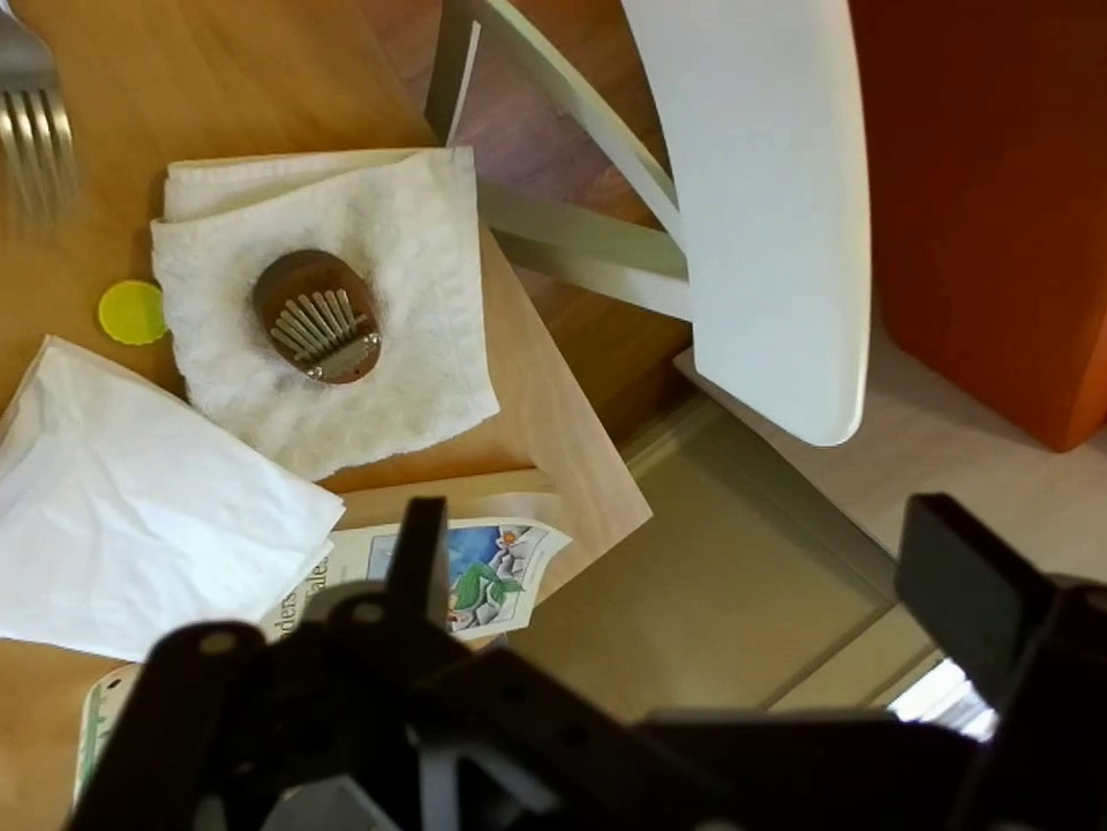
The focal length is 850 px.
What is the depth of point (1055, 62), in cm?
79.7
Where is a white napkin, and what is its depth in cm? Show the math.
Location: (374, 206)
Edge pixels: (306, 155), (340, 468)
Size in pixels = √((340 − 306)² + (468 − 155)²) = 315 px
Real size ≈ 16.2 cm
Distance = focal length × real size / size in pixels = 850 × 16.2 / 315 = 43.7 cm
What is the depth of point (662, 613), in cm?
142.3
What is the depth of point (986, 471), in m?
1.257
